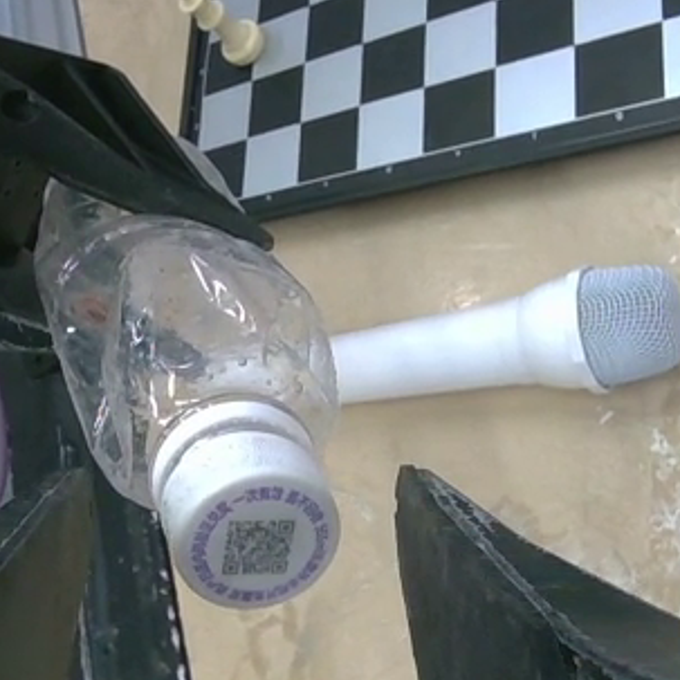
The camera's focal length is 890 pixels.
If the image's left-right axis were kept as is, which side of the bottle at <191, 344> would the white microphone at <600, 328> be on: left or right?
right
If a lamp at the camera lit two equally pale objects, which would get more light, the white cap at <245, 503> or the white microphone at <600, 328>?
the white cap
Which side of the white microphone at <600, 328> is the inner side, facing the bottle at <191, 344>, in the image, right or left?
left
If a claw at its widest opening fit the white cap at <245, 503> with no room to spare, could it pick up the bottle at <191, 344>?
no
